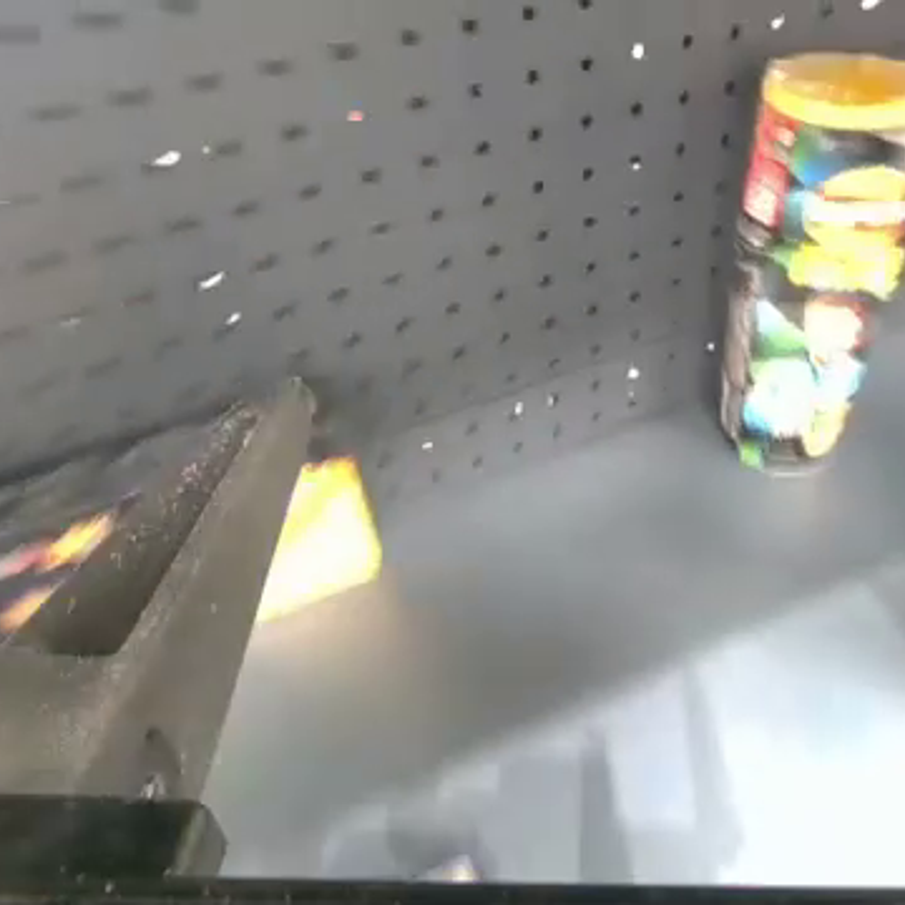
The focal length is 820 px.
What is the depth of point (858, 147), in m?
0.34
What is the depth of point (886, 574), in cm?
41.0
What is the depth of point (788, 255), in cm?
38.0
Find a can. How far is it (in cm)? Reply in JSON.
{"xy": [850, 109], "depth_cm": 32.7}
